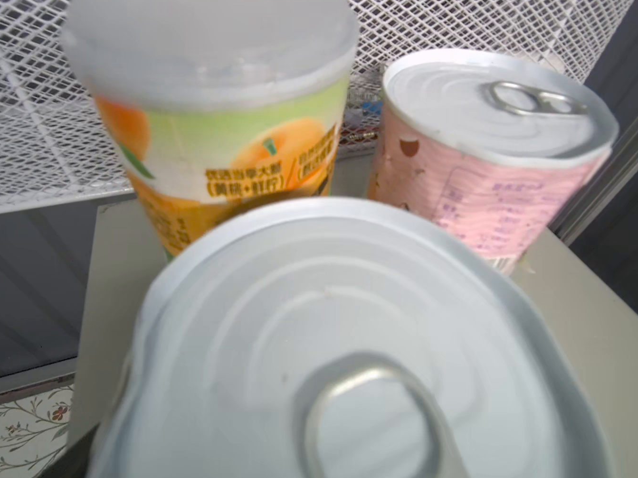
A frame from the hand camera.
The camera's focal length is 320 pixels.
Operator: How far is the pink tin seen at <497, 135> from where the fingertips are?
1: 9.6 centimetres 2: 1.7 centimetres 3: 3.1 centimetres 4: 5.4 centimetres
Robot: 1
